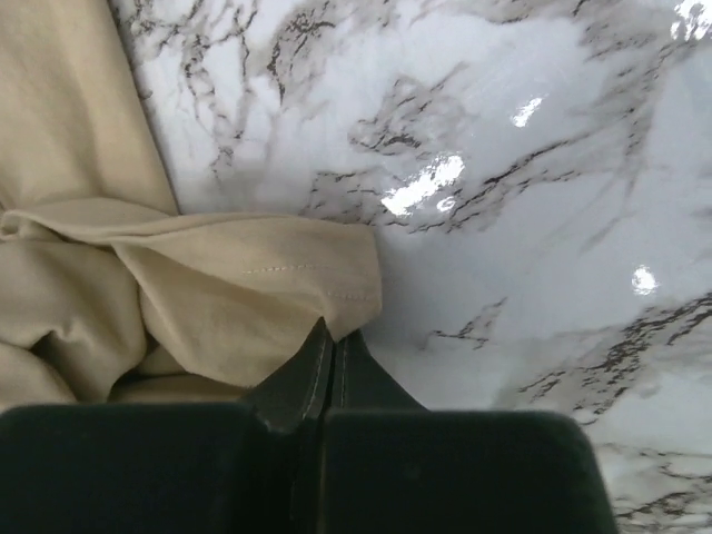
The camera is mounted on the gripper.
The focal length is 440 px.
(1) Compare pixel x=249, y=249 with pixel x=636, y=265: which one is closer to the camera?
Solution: pixel x=636, y=265
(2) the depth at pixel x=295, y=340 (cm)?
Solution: 14.7
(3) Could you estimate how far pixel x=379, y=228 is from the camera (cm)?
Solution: 13.3
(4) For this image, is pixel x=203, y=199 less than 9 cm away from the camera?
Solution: no
